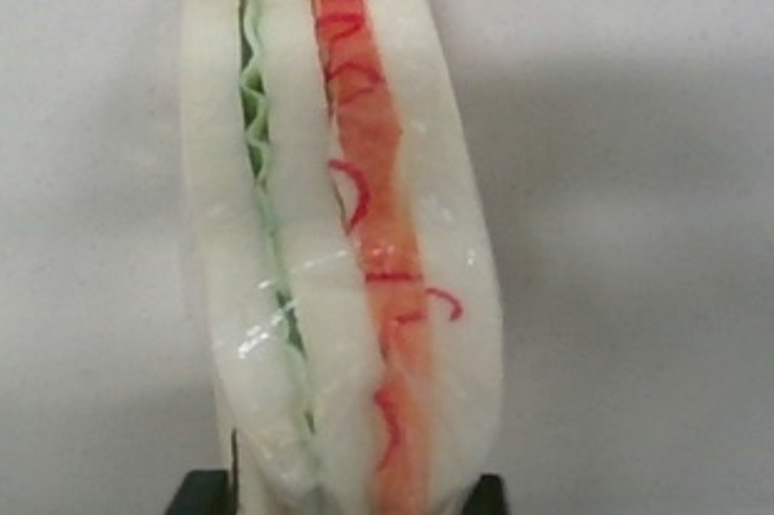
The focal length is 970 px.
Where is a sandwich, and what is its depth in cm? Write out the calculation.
Position in the image: (339, 324)
Opposite edges: (216, 383), (501, 339)
Span in the image = √((501 − 216)² + (383 − 339)²) = 288 px
Actual span ≈ 4.6 cm
Distance = focal length × actual span ÷ span in the image = 970 × 4.6 ÷ 288 = 15.5 cm
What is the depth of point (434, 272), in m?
0.16
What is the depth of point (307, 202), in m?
0.17
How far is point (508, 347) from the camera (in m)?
0.23
